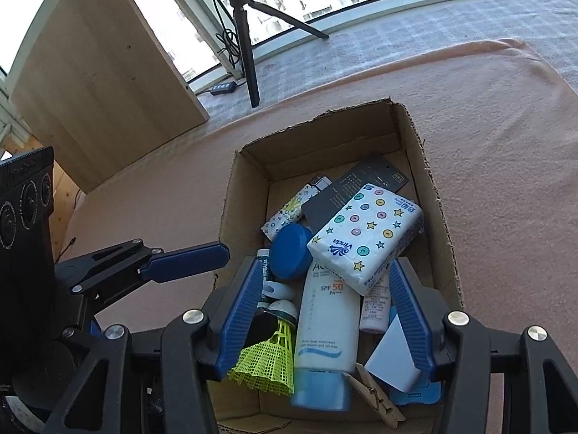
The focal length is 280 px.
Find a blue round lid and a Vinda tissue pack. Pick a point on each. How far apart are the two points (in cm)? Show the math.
Blue round lid: pixel (292, 250), depth ≈ 22.9 cm
Vinda tissue pack: pixel (365, 239), depth ≈ 18.8 cm
Gap across the image ≈ 5.7 cm
Depth gap = 22.9 - 18.8 = 4.1 cm
Straight-line distance = sqrt(gap across the image^2 + depth gap^2) = sqrt(5.7^2 + 4.1^2) = 7.0 cm
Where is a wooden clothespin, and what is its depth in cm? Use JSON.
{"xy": [376, 394], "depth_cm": 14.4}
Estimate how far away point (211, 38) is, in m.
0.43
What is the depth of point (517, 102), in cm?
24.8
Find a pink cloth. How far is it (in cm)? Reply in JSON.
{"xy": [551, 193], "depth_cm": 18.9}
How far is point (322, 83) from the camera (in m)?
0.39
